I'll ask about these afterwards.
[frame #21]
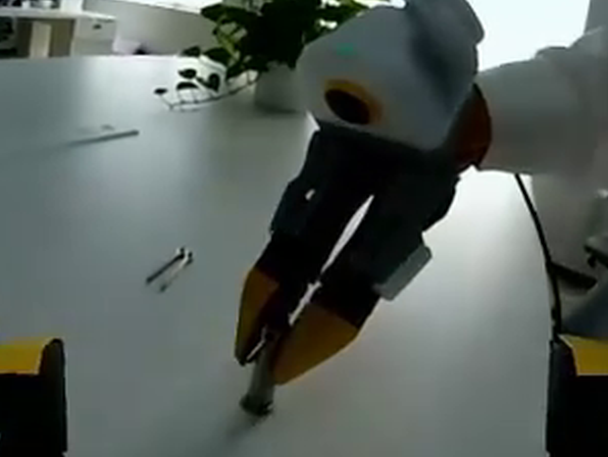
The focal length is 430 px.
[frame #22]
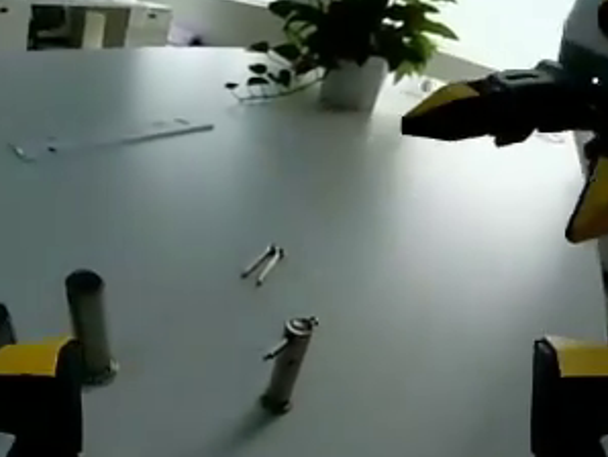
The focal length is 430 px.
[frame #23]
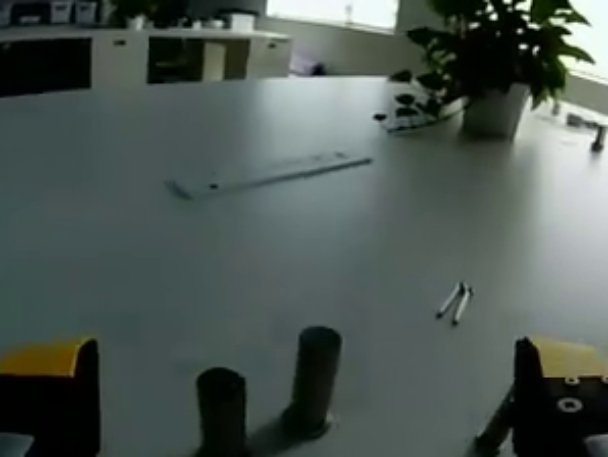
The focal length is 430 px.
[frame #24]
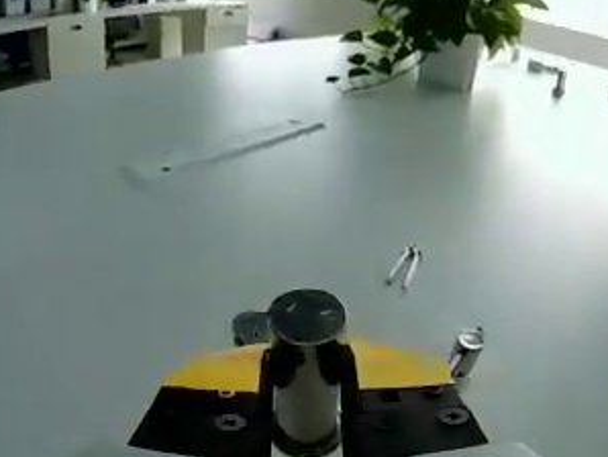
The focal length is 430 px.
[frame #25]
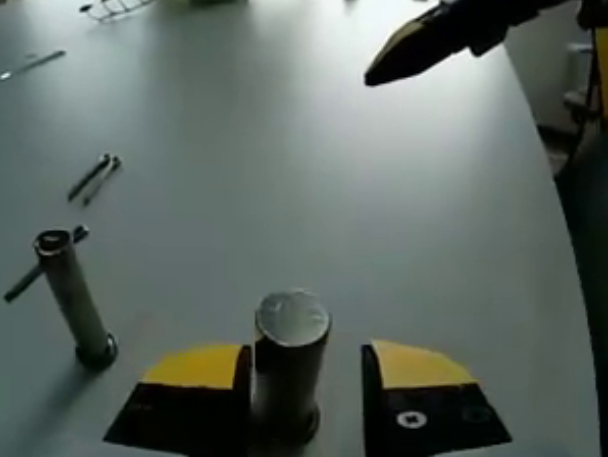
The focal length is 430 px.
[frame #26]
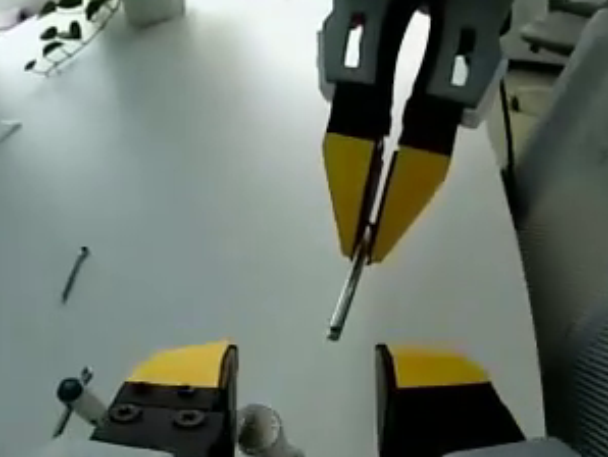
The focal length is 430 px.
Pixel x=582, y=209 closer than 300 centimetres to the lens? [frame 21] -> yep
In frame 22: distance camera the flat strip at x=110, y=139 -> Depth: 49.0 centimetres.
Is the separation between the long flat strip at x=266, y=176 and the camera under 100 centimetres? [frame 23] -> yep
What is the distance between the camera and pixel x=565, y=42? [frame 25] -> 189.9 centimetres, roughly.
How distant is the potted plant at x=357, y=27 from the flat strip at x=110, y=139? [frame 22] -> Close to 56.7 centimetres.
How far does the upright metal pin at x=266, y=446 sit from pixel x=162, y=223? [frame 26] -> Somewhere around 22.2 centimetres.
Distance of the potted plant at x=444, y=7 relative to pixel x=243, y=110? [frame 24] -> The distance is about 46.2 centimetres.
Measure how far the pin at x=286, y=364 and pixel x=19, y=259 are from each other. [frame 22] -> roughly 21.2 centimetres
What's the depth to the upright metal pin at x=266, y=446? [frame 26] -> Somewhere near 14.1 centimetres.
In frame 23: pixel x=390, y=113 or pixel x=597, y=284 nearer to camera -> Pixel x=597, y=284 is nearer the lens.
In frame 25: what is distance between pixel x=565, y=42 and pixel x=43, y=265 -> ~255.3 centimetres
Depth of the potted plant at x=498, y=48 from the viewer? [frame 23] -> Roughly 75.9 centimetres from the viewpoint.
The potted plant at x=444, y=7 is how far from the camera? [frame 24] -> Approximately 74.6 centimetres.
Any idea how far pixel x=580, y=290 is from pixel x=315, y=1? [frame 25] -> Approximately 82.2 centimetres.
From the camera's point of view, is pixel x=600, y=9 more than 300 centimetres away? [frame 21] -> nope
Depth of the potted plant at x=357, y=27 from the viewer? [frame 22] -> It's roughly 81.2 centimetres from the lens.
